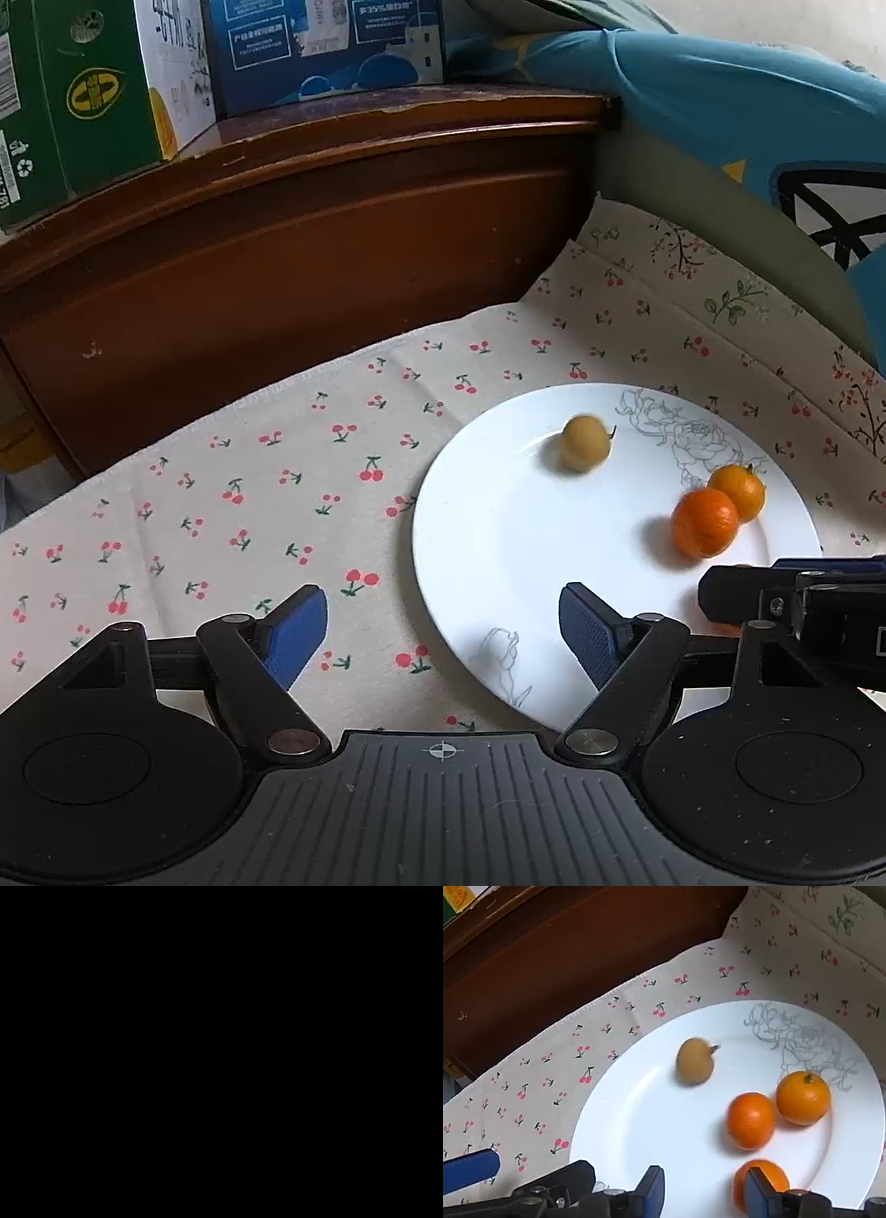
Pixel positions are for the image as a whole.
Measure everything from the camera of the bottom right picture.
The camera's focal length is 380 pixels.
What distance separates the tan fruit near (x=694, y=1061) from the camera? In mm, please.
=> 251 millimeters.
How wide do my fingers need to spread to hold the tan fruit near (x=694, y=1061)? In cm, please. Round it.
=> 3 centimeters.
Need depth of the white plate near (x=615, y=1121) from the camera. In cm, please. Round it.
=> 26 centimeters.
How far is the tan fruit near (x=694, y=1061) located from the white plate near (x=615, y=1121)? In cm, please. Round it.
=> 7 centimeters.
